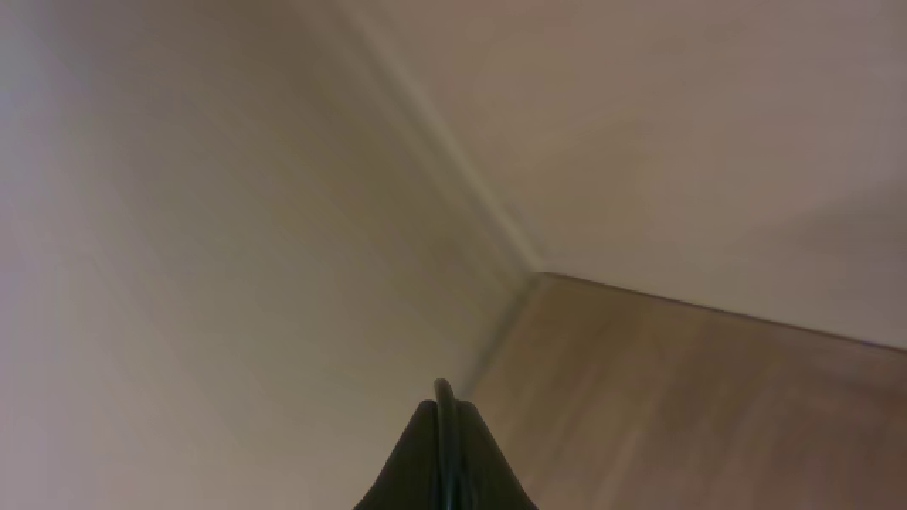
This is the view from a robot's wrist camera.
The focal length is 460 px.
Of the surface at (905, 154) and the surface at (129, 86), the surface at (129, 86) is higher.
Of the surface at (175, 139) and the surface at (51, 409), the surface at (175, 139) is higher.
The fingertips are 35.8 cm off the work surface.
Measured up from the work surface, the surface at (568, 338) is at 0.0 cm.
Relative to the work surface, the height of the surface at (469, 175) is 18.1 cm.
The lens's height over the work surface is 43.5 cm.
